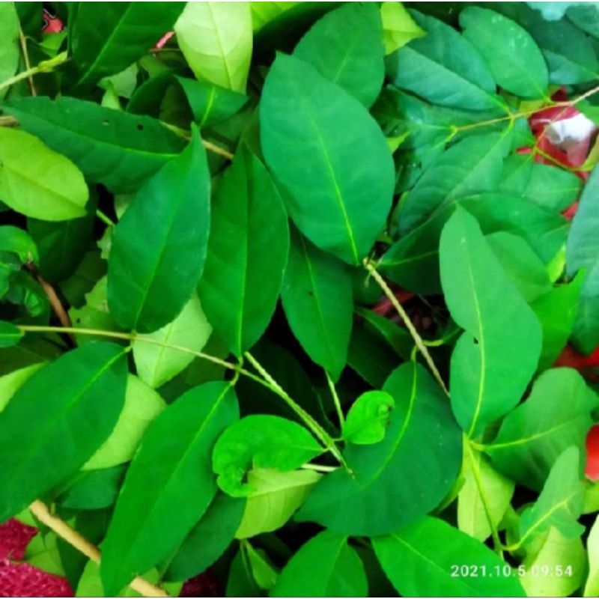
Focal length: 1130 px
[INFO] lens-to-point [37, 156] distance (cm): 47.8
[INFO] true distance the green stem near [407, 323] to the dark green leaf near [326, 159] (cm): 8.6
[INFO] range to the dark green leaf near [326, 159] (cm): 46.9
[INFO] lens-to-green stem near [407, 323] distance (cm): 50.5
